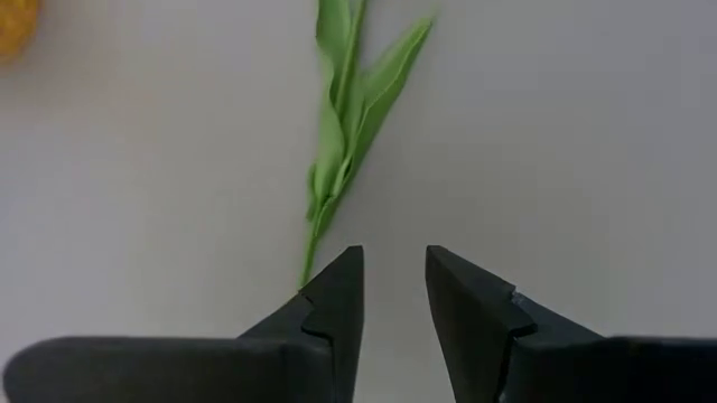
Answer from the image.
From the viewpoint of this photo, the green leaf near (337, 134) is 149 mm away.
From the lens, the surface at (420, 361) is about 156 mm away.
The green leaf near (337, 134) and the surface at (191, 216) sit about 71 mm from each other.
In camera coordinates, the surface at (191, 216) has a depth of 152 mm.
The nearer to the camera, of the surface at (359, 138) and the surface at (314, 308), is the surface at (314, 308).
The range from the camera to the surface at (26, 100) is 150 mm.
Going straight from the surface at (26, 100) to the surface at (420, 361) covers 199 mm.
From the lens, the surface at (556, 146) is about 156 mm away.
